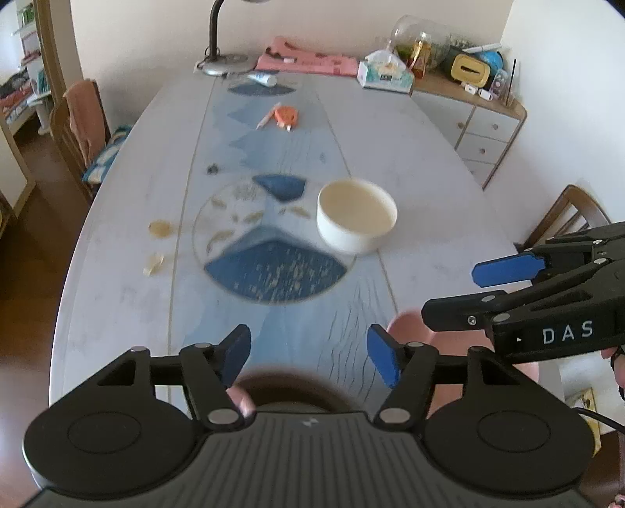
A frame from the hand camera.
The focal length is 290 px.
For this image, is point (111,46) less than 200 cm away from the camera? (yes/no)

yes

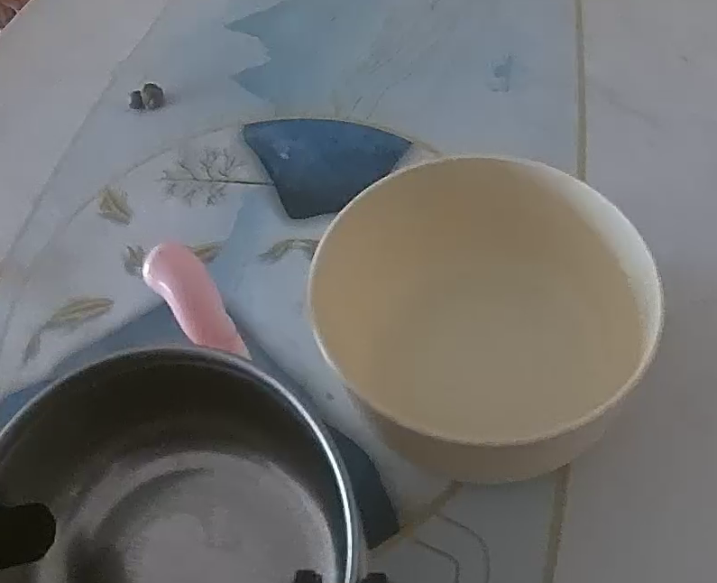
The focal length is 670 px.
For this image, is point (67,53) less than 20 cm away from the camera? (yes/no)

no

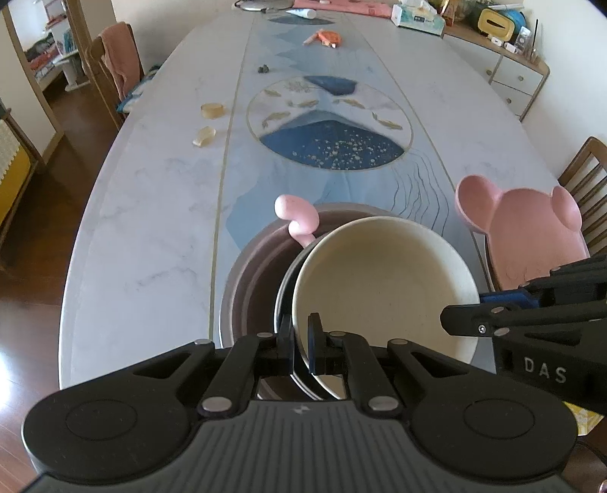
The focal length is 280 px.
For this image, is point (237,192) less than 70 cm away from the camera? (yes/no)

yes

